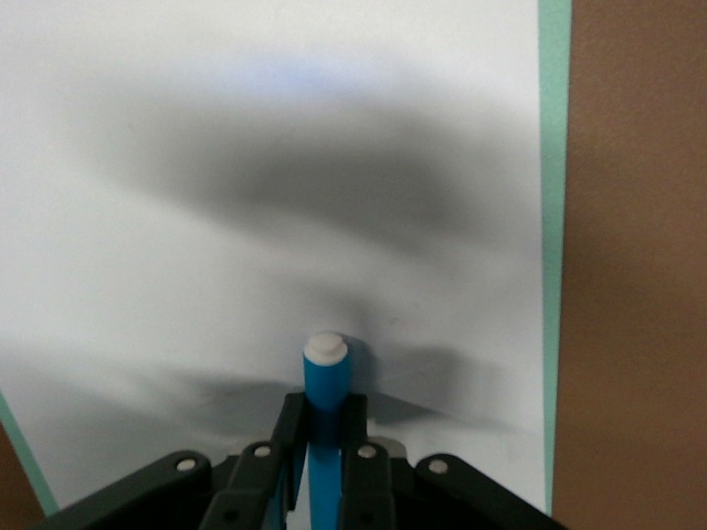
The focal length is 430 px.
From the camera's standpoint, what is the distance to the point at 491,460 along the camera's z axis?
0.17m

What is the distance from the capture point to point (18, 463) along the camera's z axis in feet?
0.60

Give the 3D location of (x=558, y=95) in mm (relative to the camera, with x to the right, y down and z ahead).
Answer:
(60, -51, 126)

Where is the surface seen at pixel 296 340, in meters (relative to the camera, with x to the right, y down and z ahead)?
(-0.022, 0.027, 0.156)

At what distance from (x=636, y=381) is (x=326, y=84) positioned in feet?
0.51

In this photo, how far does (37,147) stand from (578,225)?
0.18 m

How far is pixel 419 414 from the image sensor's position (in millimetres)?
165

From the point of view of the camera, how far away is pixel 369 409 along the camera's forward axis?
0.540 ft

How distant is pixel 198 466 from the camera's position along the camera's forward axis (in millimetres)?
110

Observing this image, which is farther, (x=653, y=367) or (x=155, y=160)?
(x=653, y=367)

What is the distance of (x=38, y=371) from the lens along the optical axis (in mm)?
165

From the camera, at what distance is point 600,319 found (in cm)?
15.1

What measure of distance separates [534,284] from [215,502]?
11.5cm

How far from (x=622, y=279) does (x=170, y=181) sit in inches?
6.13

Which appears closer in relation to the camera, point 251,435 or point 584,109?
point 584,109

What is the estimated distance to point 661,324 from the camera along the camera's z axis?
0.15 meters

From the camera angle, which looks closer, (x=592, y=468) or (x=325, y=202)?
(x=325, y=202)

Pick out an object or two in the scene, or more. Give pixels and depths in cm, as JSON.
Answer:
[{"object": "notepad", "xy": [275, 166], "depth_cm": 13.6}, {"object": "marker", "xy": [325, 409], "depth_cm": 14.8}]
